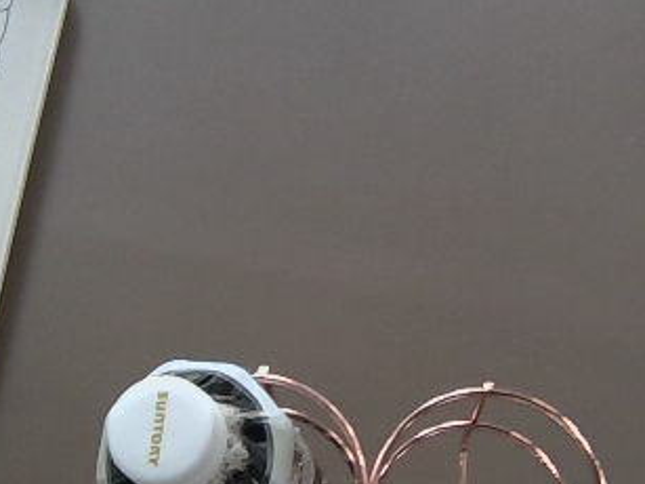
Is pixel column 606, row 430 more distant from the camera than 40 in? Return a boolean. False
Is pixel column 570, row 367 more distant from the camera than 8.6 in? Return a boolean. True
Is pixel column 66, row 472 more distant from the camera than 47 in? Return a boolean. False
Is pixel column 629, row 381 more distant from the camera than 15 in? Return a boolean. True
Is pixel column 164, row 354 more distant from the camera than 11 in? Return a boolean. True
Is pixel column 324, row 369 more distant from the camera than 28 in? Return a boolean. False
